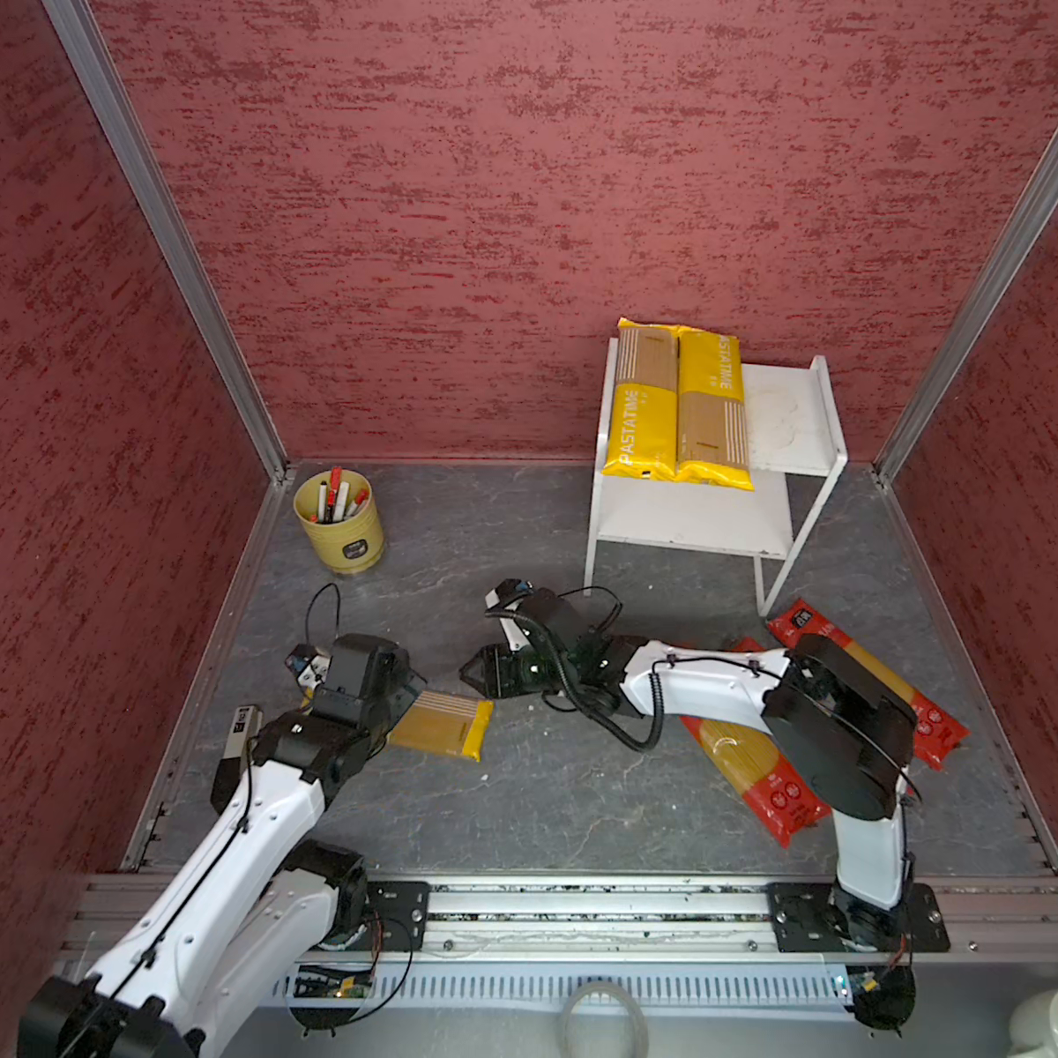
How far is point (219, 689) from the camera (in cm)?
94.7
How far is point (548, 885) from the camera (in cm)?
78.7
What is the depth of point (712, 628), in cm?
101.4
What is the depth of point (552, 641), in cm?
69.6
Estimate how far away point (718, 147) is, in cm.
82.2
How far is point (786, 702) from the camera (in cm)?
50.2
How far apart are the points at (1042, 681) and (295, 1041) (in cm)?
103.6
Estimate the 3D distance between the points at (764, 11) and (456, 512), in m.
0.82
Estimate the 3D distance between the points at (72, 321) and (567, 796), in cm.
83.5
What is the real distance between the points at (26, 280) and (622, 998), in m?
1.01
